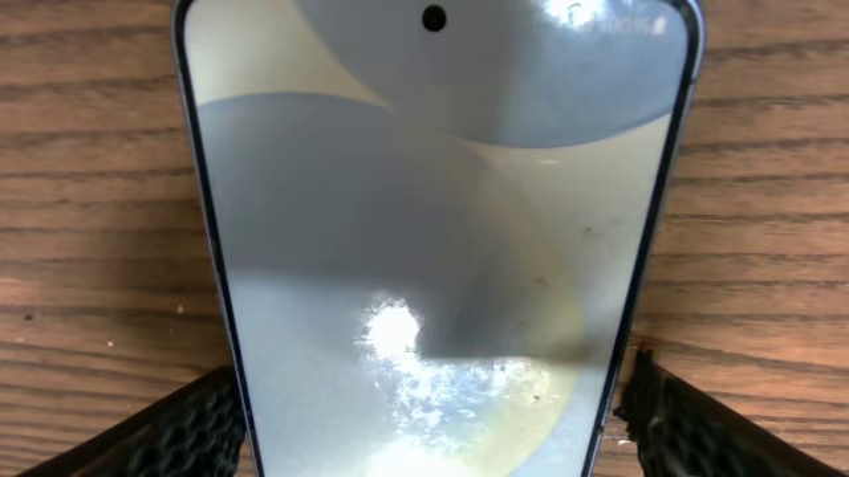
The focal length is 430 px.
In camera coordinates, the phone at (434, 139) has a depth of 6.9 cm.
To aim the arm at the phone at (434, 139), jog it 0.2 cm to the right and 5.6 cm up.
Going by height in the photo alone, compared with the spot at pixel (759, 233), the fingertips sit lower.
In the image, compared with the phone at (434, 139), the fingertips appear lower.
